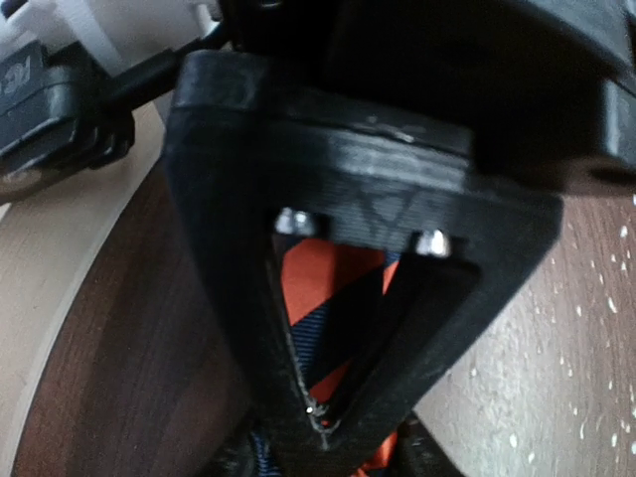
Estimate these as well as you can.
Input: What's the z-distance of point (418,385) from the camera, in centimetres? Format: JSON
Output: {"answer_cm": 6.1}
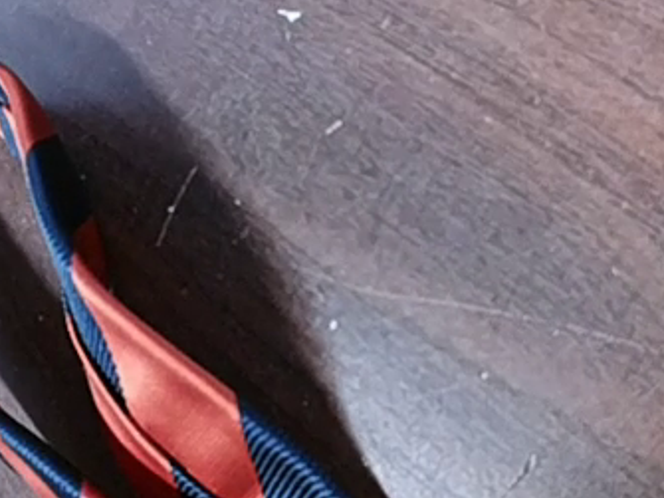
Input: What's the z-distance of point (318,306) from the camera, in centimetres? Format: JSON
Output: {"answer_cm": 11.2}
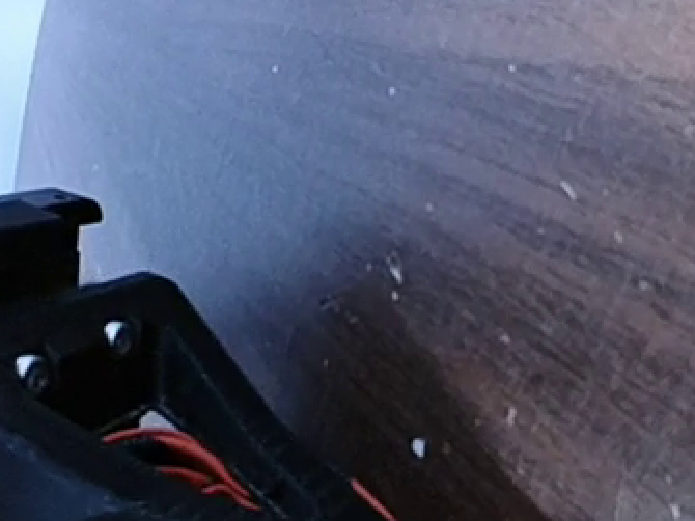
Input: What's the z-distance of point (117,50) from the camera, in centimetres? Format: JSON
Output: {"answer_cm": 28.3}
